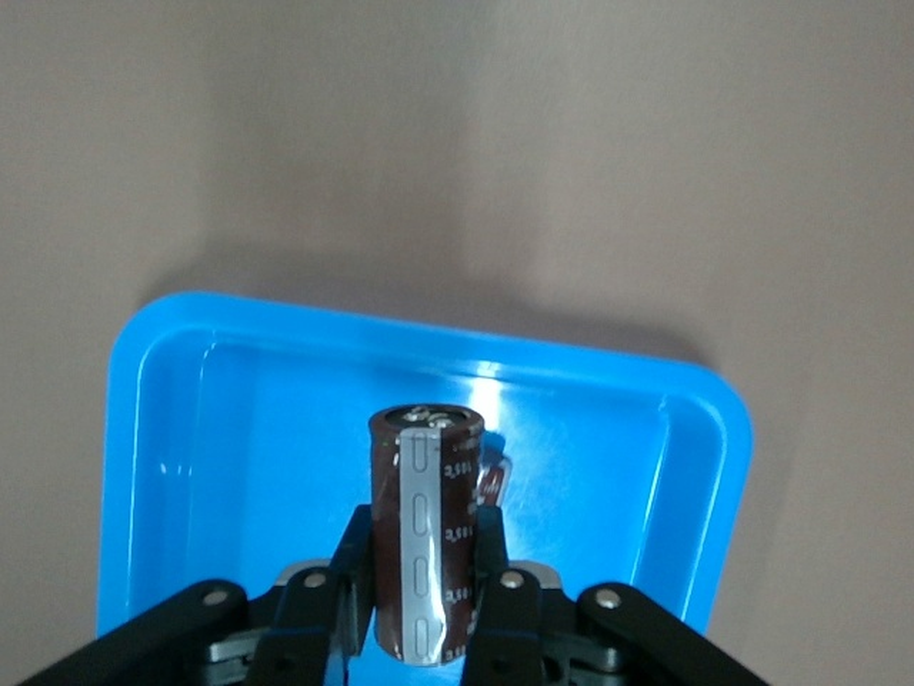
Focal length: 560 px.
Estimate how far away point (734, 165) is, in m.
0.24
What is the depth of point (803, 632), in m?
0.28
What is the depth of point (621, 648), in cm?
10.0
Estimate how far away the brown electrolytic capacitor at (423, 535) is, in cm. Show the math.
Physical span ≈ 2.5 cm
Opposite edges: (373, 535), (474, 535)
Span in the image = 474 - 373 = 101 px
Distance = focal length · physical span / span in the image = 560 · 2.5 / 101 = 13.9 cm
